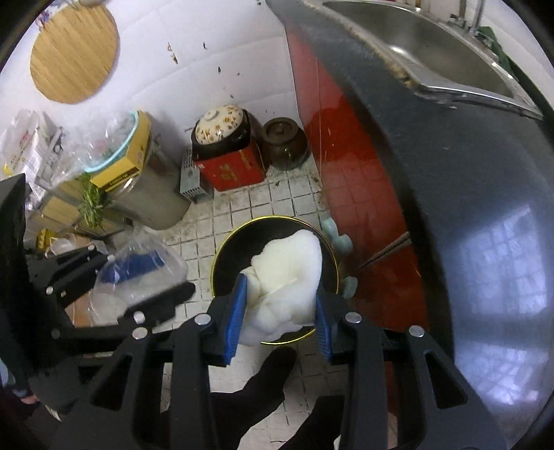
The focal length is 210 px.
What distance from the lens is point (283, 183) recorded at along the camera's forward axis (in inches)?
39.47

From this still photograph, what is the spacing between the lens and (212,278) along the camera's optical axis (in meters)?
0.39

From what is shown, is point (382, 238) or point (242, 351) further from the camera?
point (242, 351)

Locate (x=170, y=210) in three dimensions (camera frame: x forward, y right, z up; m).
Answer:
(0.951, -0.529, 0.084)

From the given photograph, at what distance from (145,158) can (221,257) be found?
0.61 meters

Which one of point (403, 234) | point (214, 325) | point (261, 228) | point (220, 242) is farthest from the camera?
point (220, 242)

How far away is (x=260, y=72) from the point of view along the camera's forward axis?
2.298ft

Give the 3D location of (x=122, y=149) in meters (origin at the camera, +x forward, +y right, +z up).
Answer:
(0.570, -0.559, 0.277)

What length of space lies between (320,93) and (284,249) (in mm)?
448

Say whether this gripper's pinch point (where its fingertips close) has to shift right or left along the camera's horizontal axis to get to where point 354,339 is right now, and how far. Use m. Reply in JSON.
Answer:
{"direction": "right", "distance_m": 0.028}

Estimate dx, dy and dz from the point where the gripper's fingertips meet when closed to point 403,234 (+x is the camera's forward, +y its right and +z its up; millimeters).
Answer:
(78, 139, 29)

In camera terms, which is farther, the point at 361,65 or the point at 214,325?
the point at 361,65

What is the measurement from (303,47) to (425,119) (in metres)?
0.44

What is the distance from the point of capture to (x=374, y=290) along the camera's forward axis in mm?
367

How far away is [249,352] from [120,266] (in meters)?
0.83

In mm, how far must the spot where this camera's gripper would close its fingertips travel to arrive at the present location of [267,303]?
32

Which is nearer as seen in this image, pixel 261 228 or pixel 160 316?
pixel 160 316

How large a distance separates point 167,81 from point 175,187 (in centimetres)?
50.4

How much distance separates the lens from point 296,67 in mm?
585

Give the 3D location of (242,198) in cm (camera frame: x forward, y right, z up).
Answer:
(101.5, -17.1, 13.9)

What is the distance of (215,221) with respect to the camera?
1.00m

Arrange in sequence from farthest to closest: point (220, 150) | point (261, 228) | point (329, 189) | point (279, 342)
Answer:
point (220, 150) > point (329, 189) > point (261, 228) > point (279, 342)

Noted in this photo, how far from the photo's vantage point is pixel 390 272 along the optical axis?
0.27 m

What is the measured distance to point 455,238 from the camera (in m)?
0.10

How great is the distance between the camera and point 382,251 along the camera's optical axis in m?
0.29

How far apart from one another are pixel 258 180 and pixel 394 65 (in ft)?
2.88

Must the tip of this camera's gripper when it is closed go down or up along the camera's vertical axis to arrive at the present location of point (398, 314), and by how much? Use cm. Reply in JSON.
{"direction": "down", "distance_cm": 8.9}
